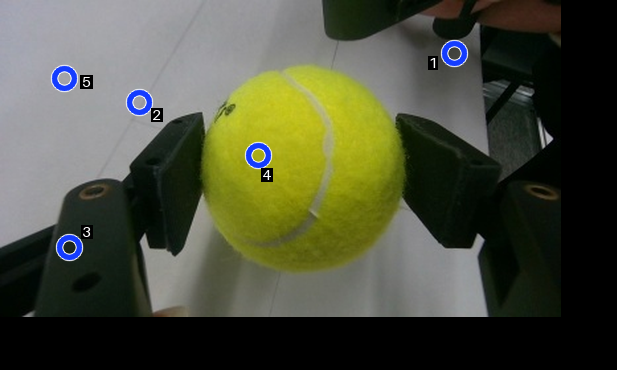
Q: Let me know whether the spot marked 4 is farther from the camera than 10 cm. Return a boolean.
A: false
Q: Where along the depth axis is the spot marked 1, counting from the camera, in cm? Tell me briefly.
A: The spot marked 1 lies at roughly 21.7 cm from the camera.
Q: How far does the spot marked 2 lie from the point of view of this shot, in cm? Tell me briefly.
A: The z-distance from the camera to the spot marked 2 is 15.2 cm.
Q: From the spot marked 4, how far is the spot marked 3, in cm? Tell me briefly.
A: The distance of the spot marked 4 from the spot marked 3 is about 4.7 cm.
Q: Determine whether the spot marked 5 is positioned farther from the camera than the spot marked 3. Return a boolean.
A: true
